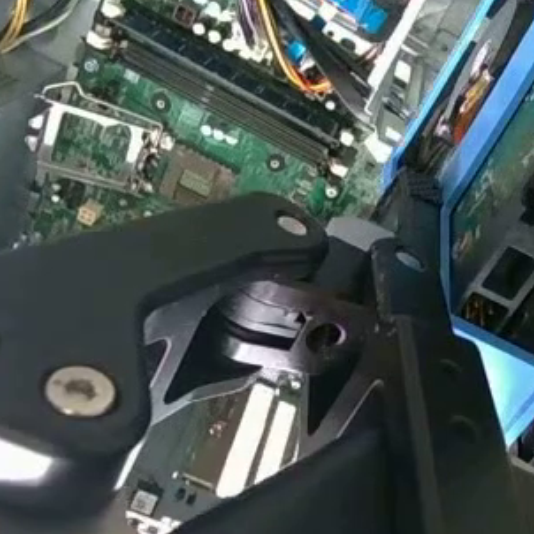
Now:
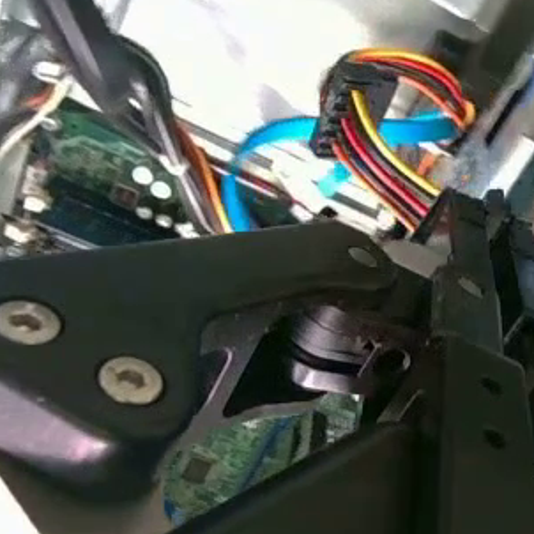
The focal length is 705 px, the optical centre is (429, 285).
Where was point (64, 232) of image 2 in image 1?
[137, 32]
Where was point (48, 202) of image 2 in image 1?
[123, 11]
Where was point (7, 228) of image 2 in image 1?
[89, 38]
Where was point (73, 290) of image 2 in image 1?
on the gripper
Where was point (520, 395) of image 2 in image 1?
on the gripper
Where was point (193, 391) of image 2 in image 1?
on the gripper
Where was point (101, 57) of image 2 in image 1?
out of view
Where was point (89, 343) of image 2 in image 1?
on the gripper
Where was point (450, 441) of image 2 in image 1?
on the gripper
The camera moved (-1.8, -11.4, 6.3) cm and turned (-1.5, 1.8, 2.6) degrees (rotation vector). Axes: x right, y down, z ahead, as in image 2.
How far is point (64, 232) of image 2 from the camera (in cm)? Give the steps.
Same point in image 1: (137, 32)
Lens distortion: small
With the camera's turn undone = (137, 32) rotated by (1.5, -1.8, -2.6) degrees = (96, 22)
Shift in y = 22 - 232 = -210 px
Pixels from centre = 22 - 285 = -263 px
Depth = (focal length * move down - pixels from centre * move ahead) / shift = (705 * (-11.4) - (-263) * 6.3) / (-210) = (-8037 - (-1656.9)) / (-210) = -6380.1 / (-210) = 30.4 cm
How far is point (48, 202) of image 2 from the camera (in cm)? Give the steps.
Same point in image 1: (123, 11)
Lens distortion: small
With the camera's turn undone = (123, 11) rotated by (1.5, -1.8, -2.6) degrees = (80, 0)
Shift in y = 0 - 202 = -202 px
Pixels from centre = 0 - 285 = -285 px
Depth = (focal length * move down - pixels from centre * move ahead) / shift = (705 * (-11.4) - (-285) * 6.3) / (-202) = (-8037 - (-1795.5)) / (-202) = -6241.5 / (-202) = 30.9 cm
